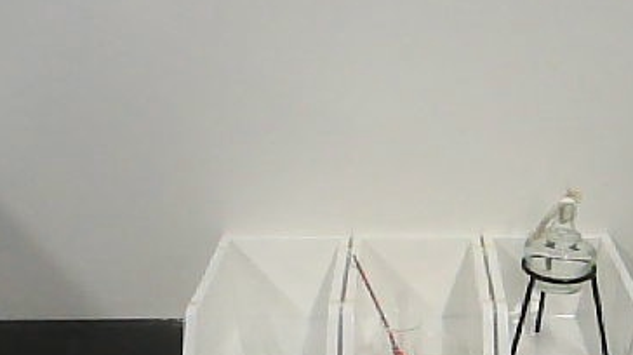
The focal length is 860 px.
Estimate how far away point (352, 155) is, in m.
0.996
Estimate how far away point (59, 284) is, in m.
1.065
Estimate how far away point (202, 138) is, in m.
0.980
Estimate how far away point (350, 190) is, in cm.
101.3
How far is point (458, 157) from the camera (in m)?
1.001
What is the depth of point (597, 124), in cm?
98.2
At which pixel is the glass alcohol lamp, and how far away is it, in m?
(559, 258), 0.937 m
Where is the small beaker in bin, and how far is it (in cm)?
(385, 354), 98.7 cm
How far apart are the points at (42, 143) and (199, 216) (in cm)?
19.5
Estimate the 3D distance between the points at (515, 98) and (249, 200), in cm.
33.4
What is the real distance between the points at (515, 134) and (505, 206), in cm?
8.7
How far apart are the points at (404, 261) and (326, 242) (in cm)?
9.7
